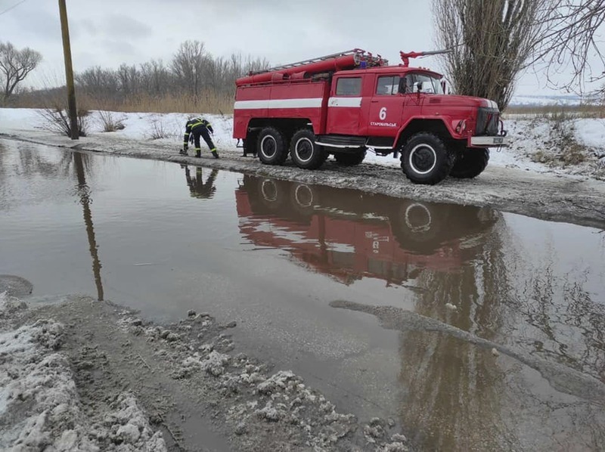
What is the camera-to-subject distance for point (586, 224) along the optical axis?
20.5 feet

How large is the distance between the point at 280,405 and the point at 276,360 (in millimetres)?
472

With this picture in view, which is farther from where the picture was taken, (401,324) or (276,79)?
(276,79)

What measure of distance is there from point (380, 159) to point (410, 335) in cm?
1091

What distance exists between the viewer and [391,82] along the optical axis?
29.1ft

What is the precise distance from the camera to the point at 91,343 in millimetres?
2980

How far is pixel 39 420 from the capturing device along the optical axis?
2.03 m

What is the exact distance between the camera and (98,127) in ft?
89.7

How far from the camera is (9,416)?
2.09 meters

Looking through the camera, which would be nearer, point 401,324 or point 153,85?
point 401,324

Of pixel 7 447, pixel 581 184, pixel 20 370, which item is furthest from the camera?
pixel 581 184

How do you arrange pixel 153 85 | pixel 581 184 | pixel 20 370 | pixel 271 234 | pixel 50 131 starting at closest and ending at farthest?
pixel 20 370 → pixel 271 234 → pixel 581 184 → pixel 50 131 → pixel 153 85

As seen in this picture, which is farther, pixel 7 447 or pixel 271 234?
pixel 271 234

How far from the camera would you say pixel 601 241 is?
18.0 feet

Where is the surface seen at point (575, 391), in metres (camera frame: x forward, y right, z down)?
(2.54, 1.68, 1.02)

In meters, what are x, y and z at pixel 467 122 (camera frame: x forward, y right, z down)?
(8.06, 3.23, -2.01)

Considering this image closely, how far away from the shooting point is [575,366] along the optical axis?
9.12ft

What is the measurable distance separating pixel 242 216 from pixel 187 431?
4445 mm

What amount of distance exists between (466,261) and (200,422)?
350 centimetres

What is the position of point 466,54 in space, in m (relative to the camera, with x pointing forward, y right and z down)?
(13.66, 5.41, -5.69)

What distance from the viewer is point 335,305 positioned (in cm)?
363

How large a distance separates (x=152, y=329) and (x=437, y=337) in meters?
2.17

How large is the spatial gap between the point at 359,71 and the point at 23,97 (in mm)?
51968
